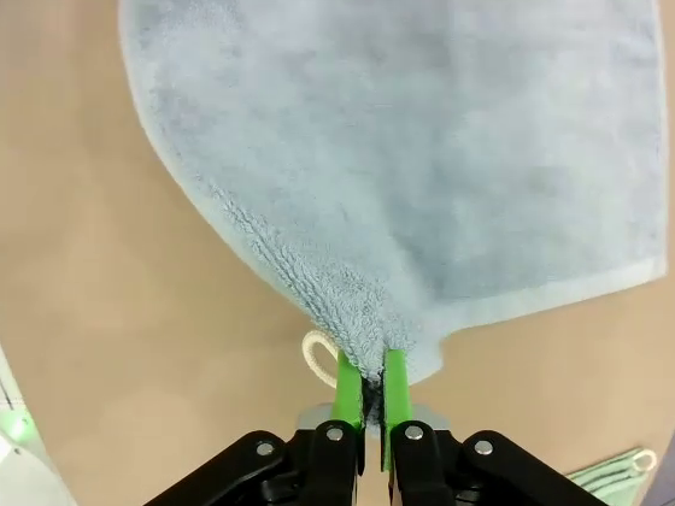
Distance from camera: which is greater, the point at (341, 498) or the point at (570, 33)? Answer: the point at (570, 33)
i need the depth for the point at (658, 209)
No need to be exact. Answer: 258 mm
Compute the norm of the vector from the point at (570, 33) to the point at (658, 209). No need to be exact. Answer: 144 mm
Looking from the camera, how much further away is the point at (575, 196) than the point at (229, 4)? No need to be exact. Answer: 49 mm
The point at (341, 498) and the point at (229, 4): distance? No need to be exact. Answer: 227 mm
